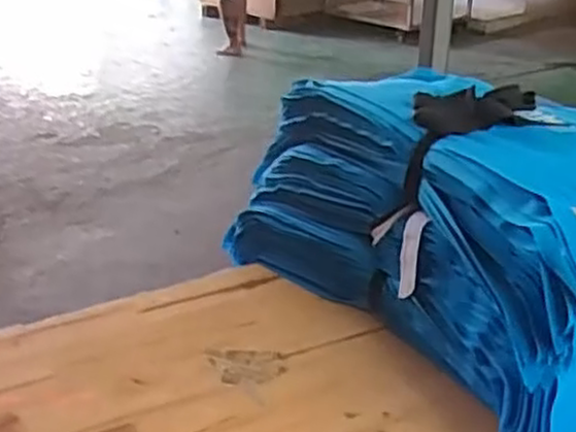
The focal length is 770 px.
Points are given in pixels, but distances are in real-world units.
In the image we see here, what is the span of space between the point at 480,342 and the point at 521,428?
98 millimetres

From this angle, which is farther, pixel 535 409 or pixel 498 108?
pixel 498 108

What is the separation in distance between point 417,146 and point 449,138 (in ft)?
0.13

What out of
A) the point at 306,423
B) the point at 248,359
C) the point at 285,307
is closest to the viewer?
the point at 306,423

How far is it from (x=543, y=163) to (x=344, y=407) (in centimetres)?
31.2

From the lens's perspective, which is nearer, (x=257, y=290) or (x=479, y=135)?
(x=479, y=135)

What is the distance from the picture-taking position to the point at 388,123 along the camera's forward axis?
2.872 ft

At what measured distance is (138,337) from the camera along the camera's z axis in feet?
2.87

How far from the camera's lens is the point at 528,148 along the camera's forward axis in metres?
0.77

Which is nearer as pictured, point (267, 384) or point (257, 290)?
point (267, 384)

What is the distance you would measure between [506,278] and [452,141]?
0.567 ft

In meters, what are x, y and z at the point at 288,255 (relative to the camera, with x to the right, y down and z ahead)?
(0.000, 0.052, 1.007)

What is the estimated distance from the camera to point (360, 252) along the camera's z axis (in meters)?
0.92

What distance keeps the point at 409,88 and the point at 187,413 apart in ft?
1.48

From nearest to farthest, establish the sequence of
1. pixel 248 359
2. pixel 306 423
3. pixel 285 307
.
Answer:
pixel 306 423 → pixel 248 359 → pixel 285 307

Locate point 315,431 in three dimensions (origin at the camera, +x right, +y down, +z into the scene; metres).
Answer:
(0.028, 0.213, 0.748)

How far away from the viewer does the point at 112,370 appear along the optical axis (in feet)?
2.71

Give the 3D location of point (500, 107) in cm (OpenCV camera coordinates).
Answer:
(23.0, -11.7, 83.6)

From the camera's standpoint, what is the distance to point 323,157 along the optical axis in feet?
3.14

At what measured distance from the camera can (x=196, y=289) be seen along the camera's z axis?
3.267 ft

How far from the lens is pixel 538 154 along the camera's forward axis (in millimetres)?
756

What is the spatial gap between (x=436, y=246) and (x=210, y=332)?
0.28m

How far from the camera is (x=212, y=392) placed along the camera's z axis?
2.631 ft
